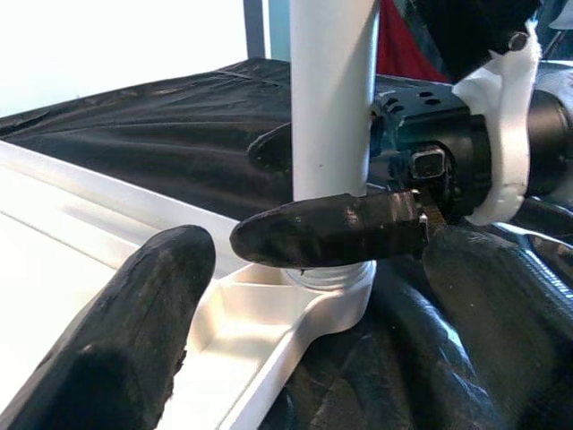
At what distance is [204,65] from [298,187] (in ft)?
2.404

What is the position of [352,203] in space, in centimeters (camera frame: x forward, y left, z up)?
(13.7, -2.3, 0.3)

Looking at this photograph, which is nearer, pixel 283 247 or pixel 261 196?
pixel 283 247

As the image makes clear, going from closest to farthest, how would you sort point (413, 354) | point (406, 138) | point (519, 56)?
point (519, 56)
point (406, 138)
point (413, 354)

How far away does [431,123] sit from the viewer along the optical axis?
5.47 inches

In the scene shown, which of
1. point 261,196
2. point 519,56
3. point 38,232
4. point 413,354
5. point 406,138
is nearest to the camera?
point 519,56

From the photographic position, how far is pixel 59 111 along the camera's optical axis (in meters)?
0.562

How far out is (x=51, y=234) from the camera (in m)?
0.266

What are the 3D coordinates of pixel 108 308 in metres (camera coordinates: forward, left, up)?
(0.061, 0.030, -0.016)

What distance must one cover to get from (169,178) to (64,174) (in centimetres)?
9.9

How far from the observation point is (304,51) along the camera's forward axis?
0.450 ft

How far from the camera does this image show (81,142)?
455 millimetres

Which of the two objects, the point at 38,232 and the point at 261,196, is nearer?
the point at 38,232

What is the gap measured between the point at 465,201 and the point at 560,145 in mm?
39

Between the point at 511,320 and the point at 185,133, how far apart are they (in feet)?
1.478

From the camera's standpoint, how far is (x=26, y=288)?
22.5 cm

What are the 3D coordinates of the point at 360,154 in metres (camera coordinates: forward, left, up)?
(0.158, -0.030, 0.025)

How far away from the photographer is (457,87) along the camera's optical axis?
0.143 m

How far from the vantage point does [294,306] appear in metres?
0.193

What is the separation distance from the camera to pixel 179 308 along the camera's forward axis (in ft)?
0.251

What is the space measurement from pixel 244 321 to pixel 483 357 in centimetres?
14.3

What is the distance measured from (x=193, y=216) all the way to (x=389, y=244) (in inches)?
5.50

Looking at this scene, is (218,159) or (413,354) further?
(218,159)
